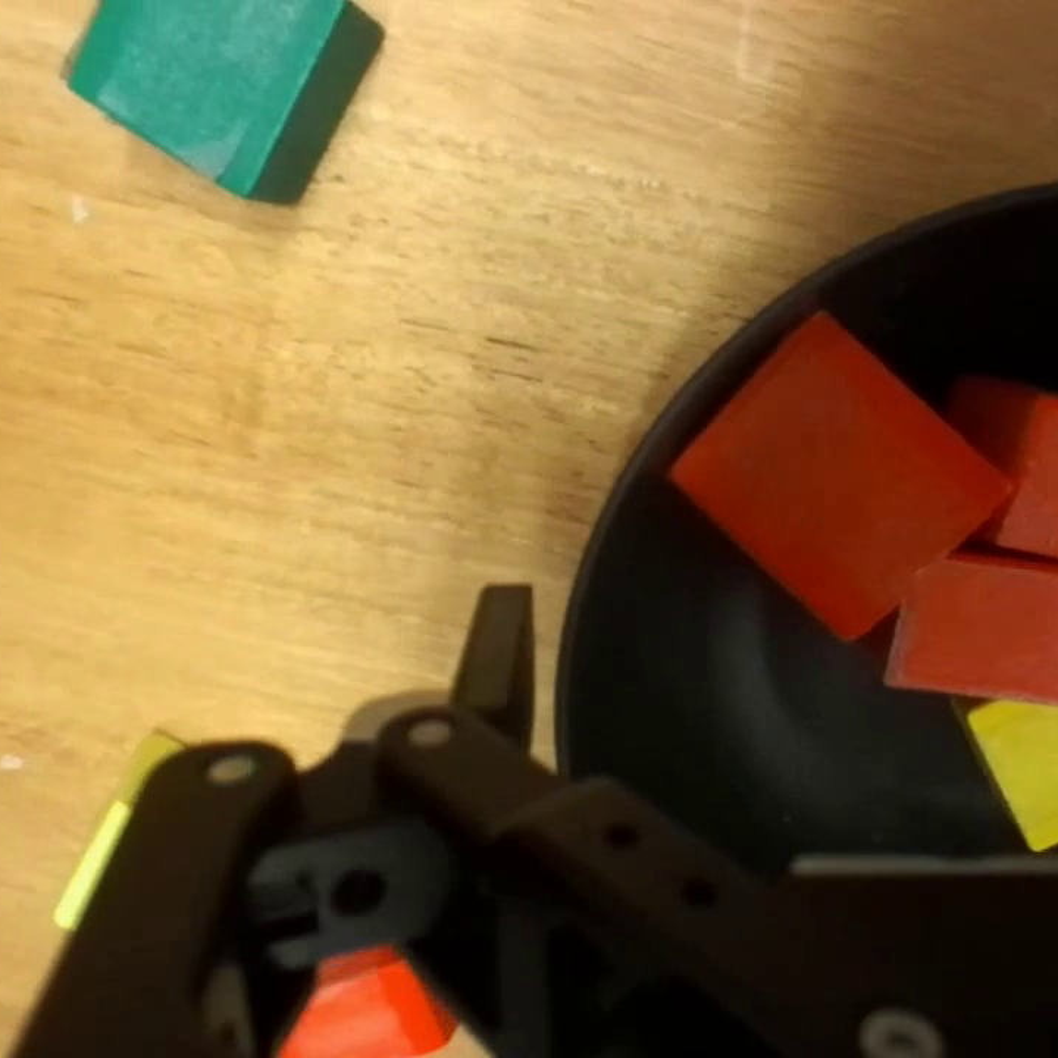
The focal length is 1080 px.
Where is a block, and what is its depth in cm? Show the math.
Location: (999, 631)
Edges: (991, 699), (1009, 556)
Span in pixels = sqrt((1009 - 991)^2 + (699 - 556)^2) = 144 px
True span ≈ 2.7 cm
Distance from the camera = focal length * true span / span in pixels = 1080 * 2.7 / 144 = 20.2 cm
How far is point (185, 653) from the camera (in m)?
0.246
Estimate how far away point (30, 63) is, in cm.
21.6
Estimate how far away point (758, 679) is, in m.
0.239
